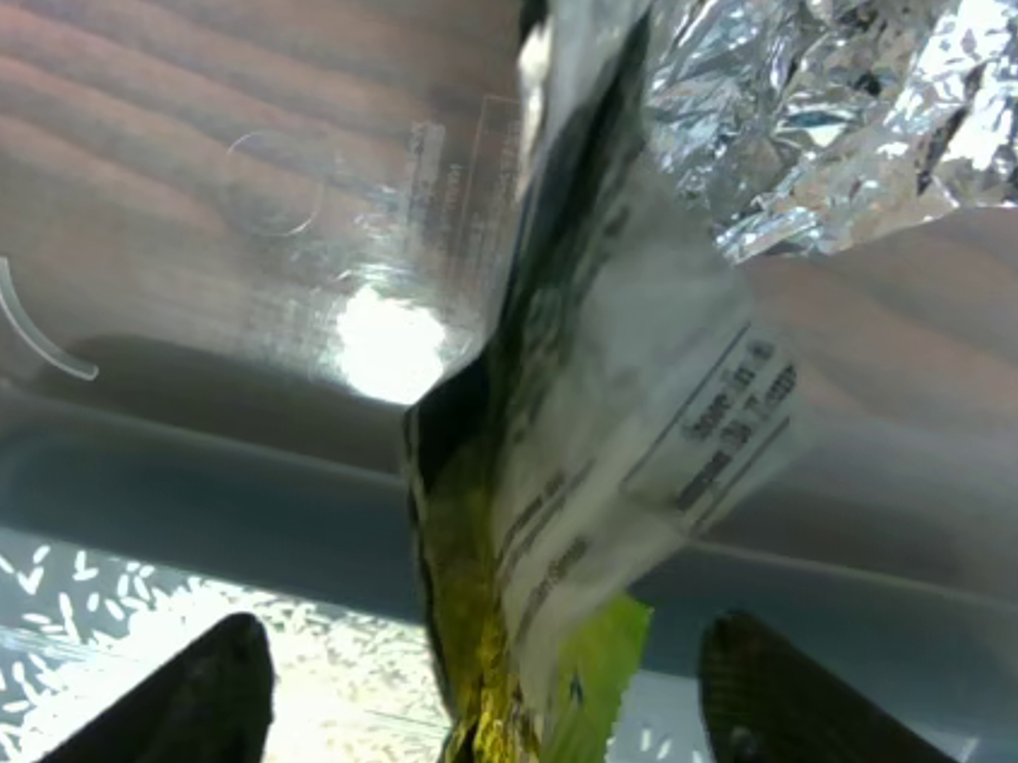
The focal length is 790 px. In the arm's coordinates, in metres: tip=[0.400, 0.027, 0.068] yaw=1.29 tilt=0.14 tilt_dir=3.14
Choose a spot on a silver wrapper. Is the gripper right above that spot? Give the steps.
Silver wrapper: pixel (891, 83)
Where the gripper would land: (498, 424)
Gap right in the picture: about 0.071 m
Gap up in the picture: about 0.069 m
Picture right, in the arm's axes = (cos(yaw), sin(yaw)) = (cos(1.29), sin(1.29)) = (0.277, 0.961)
Picture up, in the arm's axes = (-sin(yaw), cos(yaw)) = (-0.961, 0.277)
Move = gap right * picture right + gap up * picture up = 0.071 * (0.277, 0.961) + 0.069 * (-0.961, 0.277) = (-0.047, 0.087) m
Target = tip + move = (0.400, 0.027) + (-0.047, 0.087) = (0.353, 0.114) m
Distance to move = sqrt((-0.047)^2 + 0.087^2) = 0.099 m
Lined up (within 0.02 m)? 0.099 >= 0.02, so no
